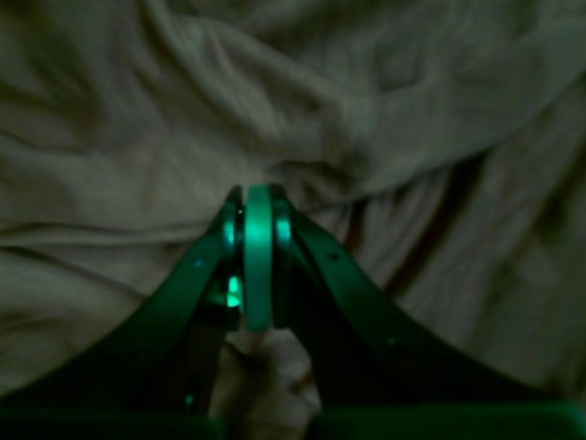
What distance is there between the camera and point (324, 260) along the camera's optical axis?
8.0cm

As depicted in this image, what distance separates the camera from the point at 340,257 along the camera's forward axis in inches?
3.20

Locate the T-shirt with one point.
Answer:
(51, 150)

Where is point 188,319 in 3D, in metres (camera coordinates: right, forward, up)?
(-0.020, 0.063, -0.019)

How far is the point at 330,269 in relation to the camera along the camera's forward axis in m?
0.08

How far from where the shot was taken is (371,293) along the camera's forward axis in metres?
0.07

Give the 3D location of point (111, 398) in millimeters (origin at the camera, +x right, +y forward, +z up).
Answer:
(-25, 44, -24)

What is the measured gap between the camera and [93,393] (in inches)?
1.79

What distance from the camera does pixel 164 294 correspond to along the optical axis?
0.07 metres

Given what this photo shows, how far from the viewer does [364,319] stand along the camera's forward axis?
64mm

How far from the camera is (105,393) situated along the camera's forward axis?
4.5 centimetres
